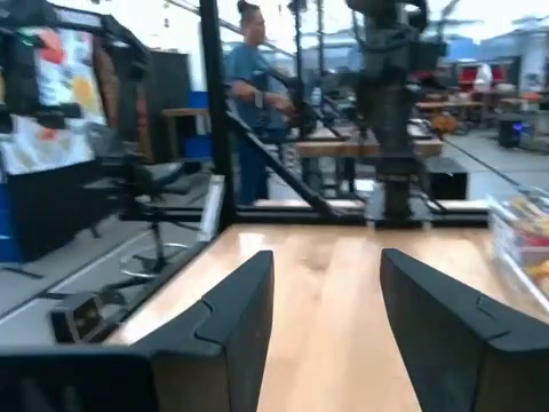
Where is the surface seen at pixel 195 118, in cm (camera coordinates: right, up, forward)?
(-88.7, 98.5, 424.2)

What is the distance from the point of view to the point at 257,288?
82 mm

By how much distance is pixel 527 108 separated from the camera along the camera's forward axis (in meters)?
4.687

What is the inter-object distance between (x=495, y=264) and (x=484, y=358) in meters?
0.574

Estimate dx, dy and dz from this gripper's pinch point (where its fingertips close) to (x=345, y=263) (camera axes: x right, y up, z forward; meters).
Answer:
(0.098, -0.073, 0.482)

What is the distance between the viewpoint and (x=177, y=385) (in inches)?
1.63

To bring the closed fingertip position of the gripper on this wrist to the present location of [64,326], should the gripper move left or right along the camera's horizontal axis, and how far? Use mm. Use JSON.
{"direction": "left", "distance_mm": 240}

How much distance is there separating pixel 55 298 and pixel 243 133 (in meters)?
2.182

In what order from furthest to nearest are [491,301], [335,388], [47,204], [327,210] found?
[47,204]
[327,210]
[335,388]
[491,301]

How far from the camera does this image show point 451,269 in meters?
0.543

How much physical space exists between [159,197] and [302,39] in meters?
2.017

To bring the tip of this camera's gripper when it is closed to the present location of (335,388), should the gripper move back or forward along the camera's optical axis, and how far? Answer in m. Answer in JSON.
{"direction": "forward", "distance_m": 0.232}

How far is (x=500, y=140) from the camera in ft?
15.981

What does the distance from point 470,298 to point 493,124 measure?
5.704 meters

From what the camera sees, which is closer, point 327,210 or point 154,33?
point 327,210

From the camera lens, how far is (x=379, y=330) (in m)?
0.418

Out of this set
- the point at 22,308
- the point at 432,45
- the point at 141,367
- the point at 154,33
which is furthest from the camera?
the point at 154,33

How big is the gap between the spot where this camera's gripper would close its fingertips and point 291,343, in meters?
0.330

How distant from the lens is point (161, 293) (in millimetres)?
549

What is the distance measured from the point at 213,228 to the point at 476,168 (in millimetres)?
4107

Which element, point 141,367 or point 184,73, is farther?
point 184,73

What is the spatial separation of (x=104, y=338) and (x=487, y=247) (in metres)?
0.584

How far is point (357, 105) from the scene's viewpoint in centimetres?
51.6

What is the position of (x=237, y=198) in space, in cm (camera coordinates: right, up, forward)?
(-8.2, 1.7, 84.4)

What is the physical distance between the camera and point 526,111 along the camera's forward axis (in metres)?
4.702

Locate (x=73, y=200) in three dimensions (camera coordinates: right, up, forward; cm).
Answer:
(-168.9, 4.4, 322.0)

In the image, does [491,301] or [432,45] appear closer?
[491,301]
